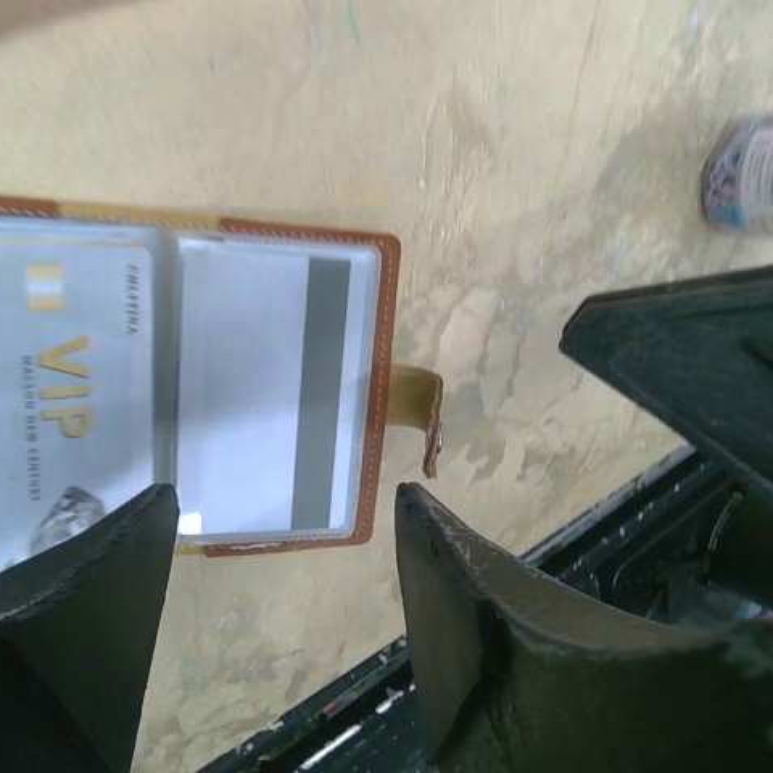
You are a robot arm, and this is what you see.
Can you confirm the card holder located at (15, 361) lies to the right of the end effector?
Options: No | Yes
No
